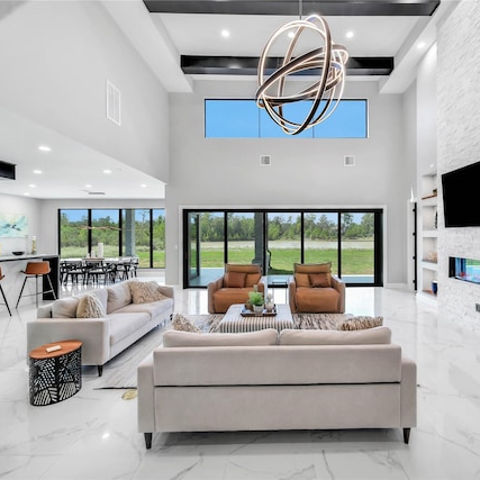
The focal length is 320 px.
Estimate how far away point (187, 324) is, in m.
2.60
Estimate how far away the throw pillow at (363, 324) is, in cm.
258.8
